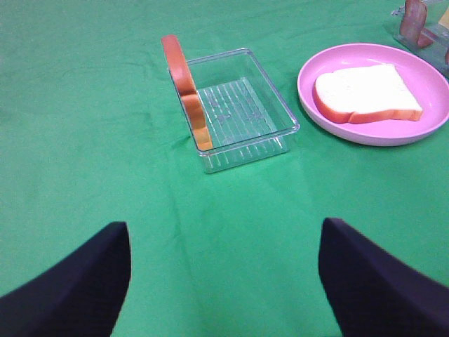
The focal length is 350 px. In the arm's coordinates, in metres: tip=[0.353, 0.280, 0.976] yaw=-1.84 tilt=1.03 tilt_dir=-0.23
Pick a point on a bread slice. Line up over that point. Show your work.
Bread slice: pixel (358, 95)
Where the gripper would land: below the picture
Error right in the picture ≈ 0.184 m
Error up in the picture ≈ 0.323 m
Picture right, in the arm's axes = (cos(yaw), sin(yaw)) = (cos(-1.84), sin(-1.84)) = (-0.266, -0.964)
Picture up, in the arm's axes = (-sin(yaw), cos(yaw)) = (0.964, -0.266)
Move = error right · picture right + error up · picture up = 0.184 · (-0.266, -0.964) + 0.323 · (0.964, -0.266) = (0.262, -0.263) m
Target = tip + move = (0.353, 0.280) + (0.262, -0.263) = (0.615, 0.017) m
Distance to move = √(0.262² + (-0.263)²) = 0.371 m
Lined up already (within 0.02 m)? 0.371 ≥ 0.02, so no
